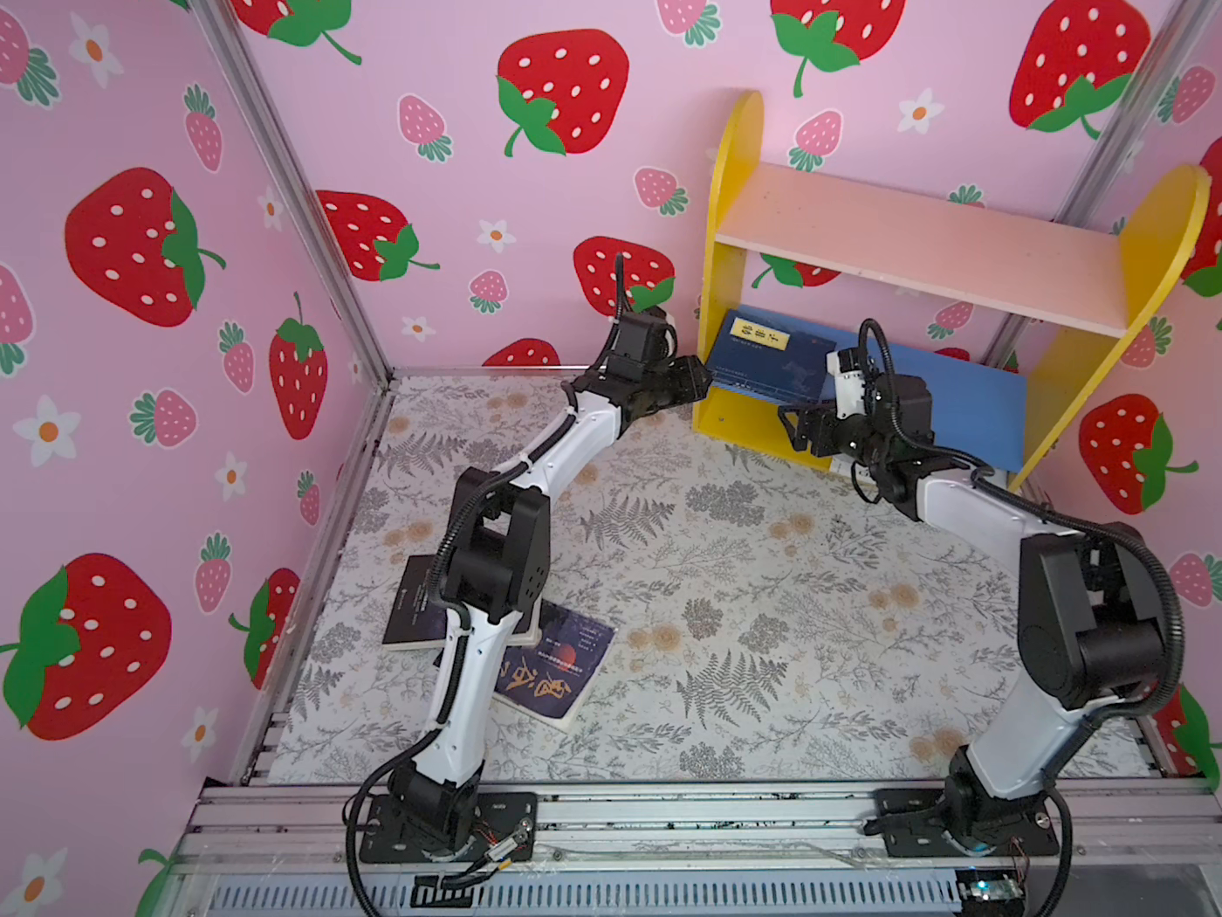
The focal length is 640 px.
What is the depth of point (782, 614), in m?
0.930
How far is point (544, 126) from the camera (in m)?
0.921
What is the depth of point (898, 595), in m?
0.948
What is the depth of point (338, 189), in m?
0.986
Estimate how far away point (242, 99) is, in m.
0.850
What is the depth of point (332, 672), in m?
0.874
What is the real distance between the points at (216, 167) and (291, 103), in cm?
15.4
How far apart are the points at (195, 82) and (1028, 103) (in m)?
1.099
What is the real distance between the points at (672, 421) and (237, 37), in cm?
82.3
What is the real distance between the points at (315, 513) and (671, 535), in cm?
59.1
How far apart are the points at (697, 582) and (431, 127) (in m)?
0.774
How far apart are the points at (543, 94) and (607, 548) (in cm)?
66.9
